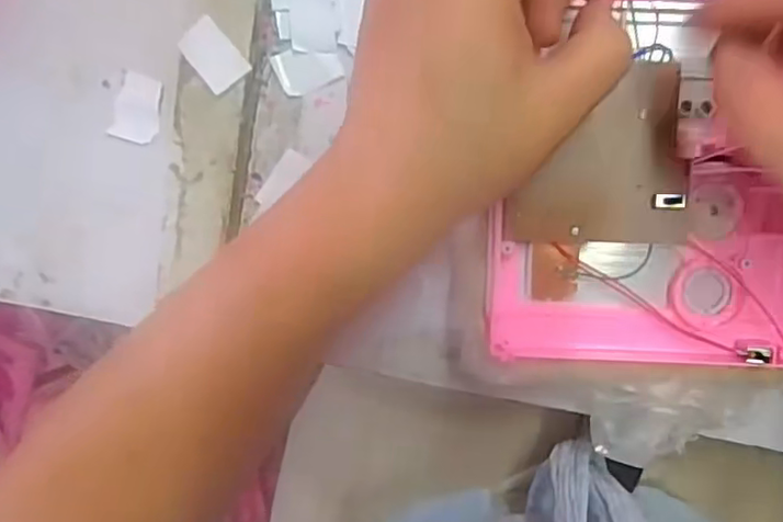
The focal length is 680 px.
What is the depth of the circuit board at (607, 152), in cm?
28.0
